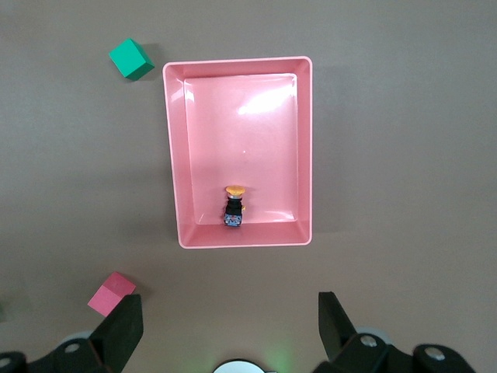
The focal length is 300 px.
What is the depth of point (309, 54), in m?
0.56
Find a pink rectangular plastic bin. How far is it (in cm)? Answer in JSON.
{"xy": [241, 113], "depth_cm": 58.9}
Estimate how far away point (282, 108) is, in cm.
58.5
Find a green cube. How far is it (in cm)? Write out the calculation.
Pixel: (130, 57)
Edges: (119, 68), (144, 50)
Size in pixels = √((144 − 119)² + (68 − 50)²) = 31 px
Physical size ≈ 5.5 cm
Depth = focal length × physical size ÷ size in pixels = 300 × 5.5 ÷ 31 = 53.2 cm
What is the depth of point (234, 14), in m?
0.55
